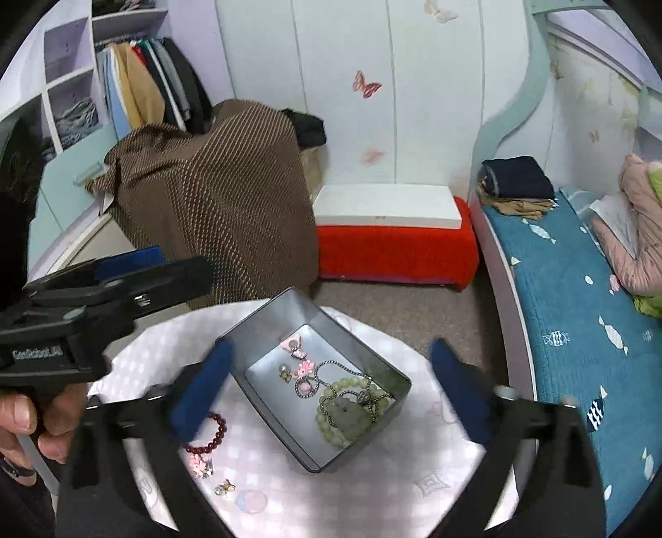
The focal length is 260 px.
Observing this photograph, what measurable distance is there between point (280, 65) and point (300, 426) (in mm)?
1257

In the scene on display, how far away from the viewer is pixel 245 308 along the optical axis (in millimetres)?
319

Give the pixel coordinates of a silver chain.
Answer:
[333, 362]

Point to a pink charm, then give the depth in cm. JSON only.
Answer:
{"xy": [201, 464], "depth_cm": 17.1}

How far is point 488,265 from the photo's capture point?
2.814 feet

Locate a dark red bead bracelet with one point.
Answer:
(209, 437)

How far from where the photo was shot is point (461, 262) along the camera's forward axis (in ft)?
3.269

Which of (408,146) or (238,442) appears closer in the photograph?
(238,442)

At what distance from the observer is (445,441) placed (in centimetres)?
17.1

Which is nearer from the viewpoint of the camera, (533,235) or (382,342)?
(382,342)

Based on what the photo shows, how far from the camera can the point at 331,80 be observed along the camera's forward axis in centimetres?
89.1

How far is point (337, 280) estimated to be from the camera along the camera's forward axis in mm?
1291

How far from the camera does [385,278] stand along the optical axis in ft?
3.807

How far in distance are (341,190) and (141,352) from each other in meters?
1.081

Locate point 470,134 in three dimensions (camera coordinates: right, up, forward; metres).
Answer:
(0.630, 0.608, 0.906)

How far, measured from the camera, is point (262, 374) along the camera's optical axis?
247 millimetres

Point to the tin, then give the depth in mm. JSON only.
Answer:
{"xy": [289, 400], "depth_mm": 224}

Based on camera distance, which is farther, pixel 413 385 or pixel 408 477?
pixel 413 385

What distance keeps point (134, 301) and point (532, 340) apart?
0.739 m

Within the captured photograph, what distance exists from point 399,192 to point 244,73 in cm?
94.2

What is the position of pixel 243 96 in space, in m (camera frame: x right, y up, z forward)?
(-0.420, 0.836, 0.974)

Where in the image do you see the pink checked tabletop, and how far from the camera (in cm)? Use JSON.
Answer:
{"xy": [265, 455], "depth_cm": 18.4}

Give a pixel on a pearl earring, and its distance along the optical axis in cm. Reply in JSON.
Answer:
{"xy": [284, 371], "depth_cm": 24.6}
